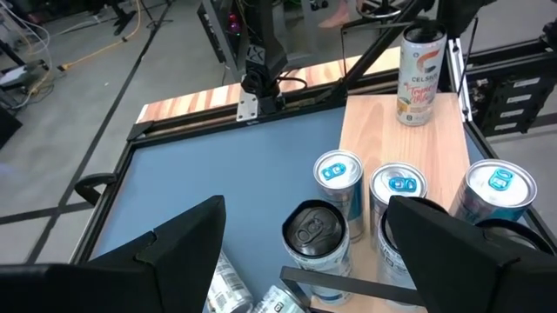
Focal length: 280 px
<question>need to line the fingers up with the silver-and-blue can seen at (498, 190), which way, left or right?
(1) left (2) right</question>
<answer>2</answer>
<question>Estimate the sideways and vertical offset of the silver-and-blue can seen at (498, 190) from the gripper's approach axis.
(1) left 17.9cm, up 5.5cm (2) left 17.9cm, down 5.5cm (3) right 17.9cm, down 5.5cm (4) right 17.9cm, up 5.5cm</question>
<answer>3</answer>
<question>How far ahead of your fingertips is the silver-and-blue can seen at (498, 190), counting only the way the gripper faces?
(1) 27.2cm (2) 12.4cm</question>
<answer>2</answer>
